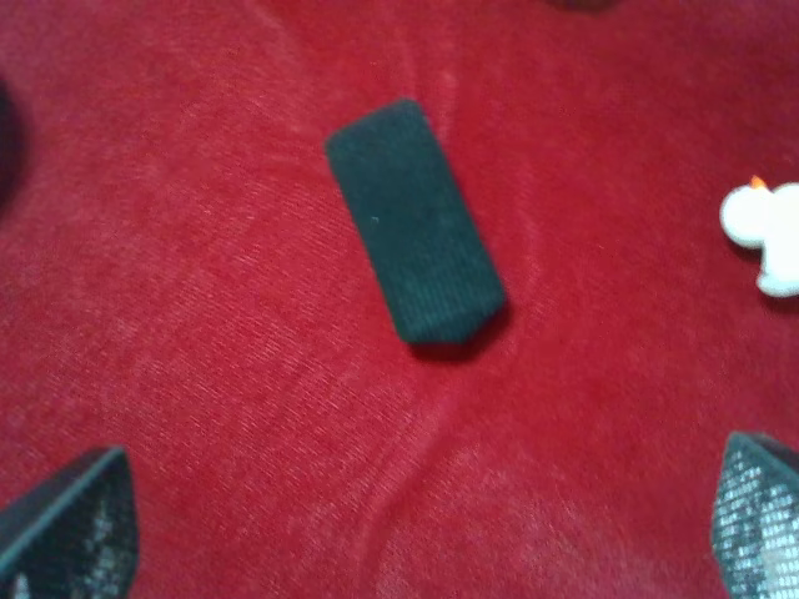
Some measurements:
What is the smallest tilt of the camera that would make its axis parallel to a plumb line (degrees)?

9

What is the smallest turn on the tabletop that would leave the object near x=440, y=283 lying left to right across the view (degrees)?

67

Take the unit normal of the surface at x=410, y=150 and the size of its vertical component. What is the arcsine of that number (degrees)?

88

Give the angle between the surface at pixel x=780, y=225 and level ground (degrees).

30

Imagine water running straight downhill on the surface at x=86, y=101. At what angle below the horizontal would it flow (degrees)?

0

